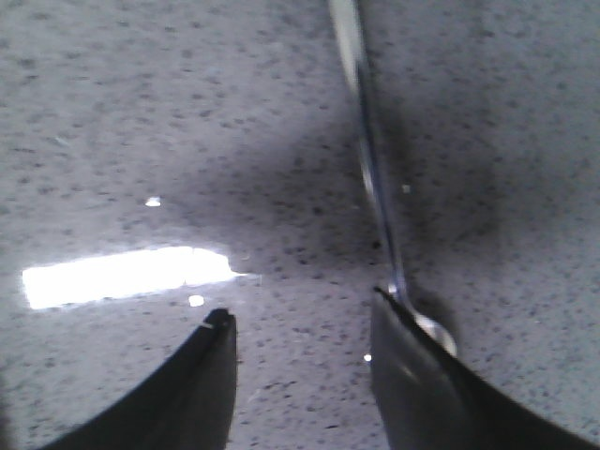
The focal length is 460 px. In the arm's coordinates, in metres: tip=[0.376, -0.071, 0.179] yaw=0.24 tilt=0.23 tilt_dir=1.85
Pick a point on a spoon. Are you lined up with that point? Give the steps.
Spoon: at (361, 88)
Going straight down, the gripper lands at: (308, 272)
Offset right in the picture ≈ 0.021 m
Offset up in the picture ≈ 0.069 m
Picture right, in the arm's axes = (cos(yaw), sin(yaw)) = (cos(0.24), sin(0.24)) = (0.971, 0.238)
Picture up, in the arm's axes = (-sin(yaw), cos(yaw)) = (-0.238, 0.971)
Move = offset right × picture right + offset up × picture up = 0.021 × (0.971, 0.238) + 0.069 × (-0.238, 0.971) = (0.004, 0.072) m
Goal = tip + move = (0.376, -0.071) + (0.004, 0.072) = (0.380, 0.001) m
Distance to move = √(0.004² + 0.072²) = 0.072 m
Lined up (within 0.02 m)? 0.072 ≥ 0.02, so no
